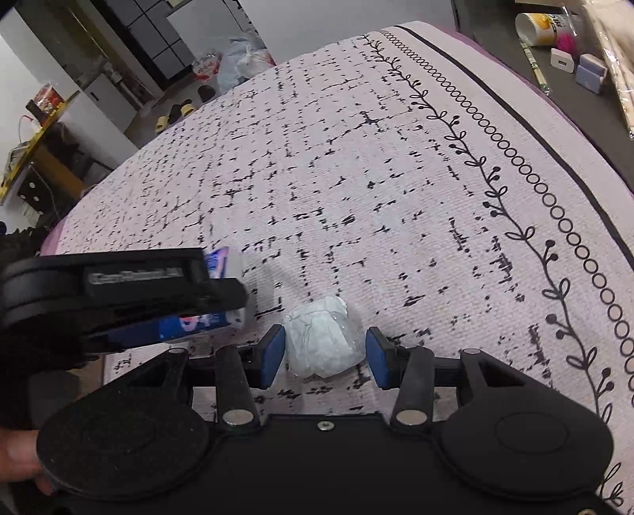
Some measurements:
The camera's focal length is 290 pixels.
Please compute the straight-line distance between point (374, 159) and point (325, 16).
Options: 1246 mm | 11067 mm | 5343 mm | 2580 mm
1246 mm
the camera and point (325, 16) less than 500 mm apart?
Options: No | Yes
No
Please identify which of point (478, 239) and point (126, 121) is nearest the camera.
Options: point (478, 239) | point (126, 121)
point (478, 239)
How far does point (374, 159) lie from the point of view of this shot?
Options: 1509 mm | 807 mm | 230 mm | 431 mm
230 mm
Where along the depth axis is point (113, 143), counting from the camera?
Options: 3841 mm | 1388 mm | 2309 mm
1388 mm
